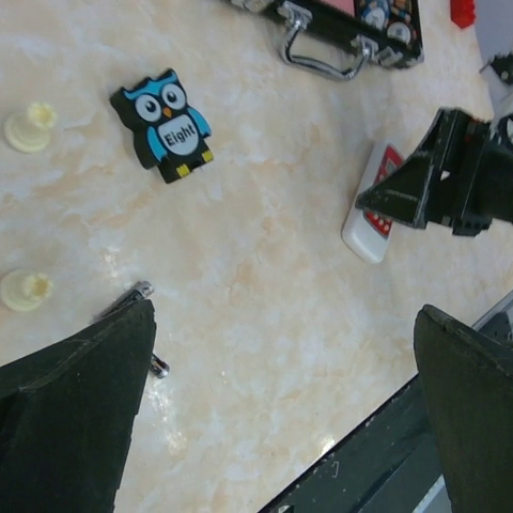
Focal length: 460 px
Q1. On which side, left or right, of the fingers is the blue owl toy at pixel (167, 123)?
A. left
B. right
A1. A

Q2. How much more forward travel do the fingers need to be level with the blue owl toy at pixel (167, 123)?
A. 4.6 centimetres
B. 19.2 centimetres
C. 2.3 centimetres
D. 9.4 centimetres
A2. B

